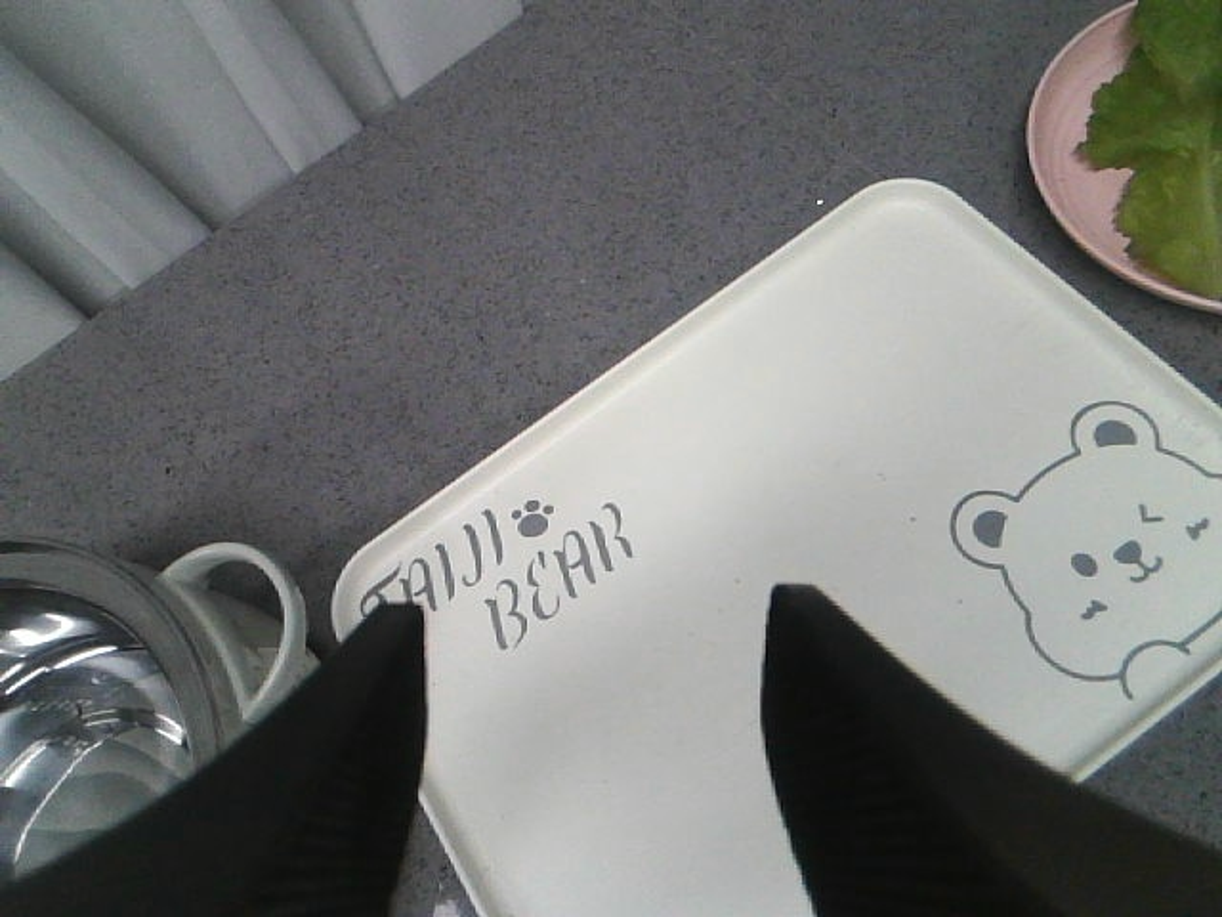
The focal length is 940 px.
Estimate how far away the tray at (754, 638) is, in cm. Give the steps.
Physical size ≈ 37.7 cm
Edge pixels: (452, 855), (1151, 355)
Apparent size = √((1151 - 452)² + (855 - 355)²) = 859 px
Distance = focal length × physical size / apparent size = 940 × 37.7 / 859 = 41.3 cm
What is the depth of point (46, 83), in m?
0.506
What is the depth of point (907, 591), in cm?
41.7
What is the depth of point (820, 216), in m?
0.514
